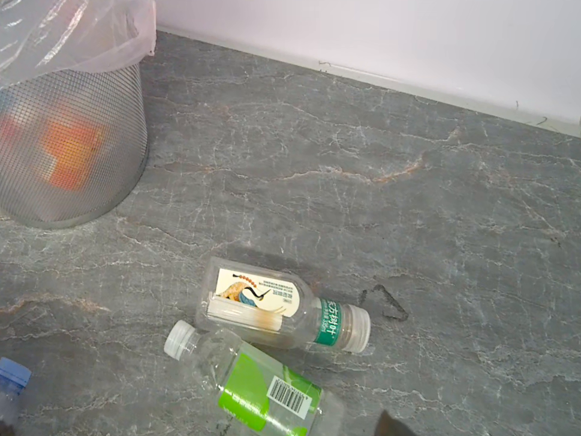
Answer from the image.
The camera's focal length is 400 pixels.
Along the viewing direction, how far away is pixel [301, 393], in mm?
348 mm

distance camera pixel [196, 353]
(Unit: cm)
35.9 cm

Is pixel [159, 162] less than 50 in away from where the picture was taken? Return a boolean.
True

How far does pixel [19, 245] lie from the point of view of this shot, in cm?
40.9 cm

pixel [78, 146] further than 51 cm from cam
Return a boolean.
False

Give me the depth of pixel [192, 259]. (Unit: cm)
44.2 cm

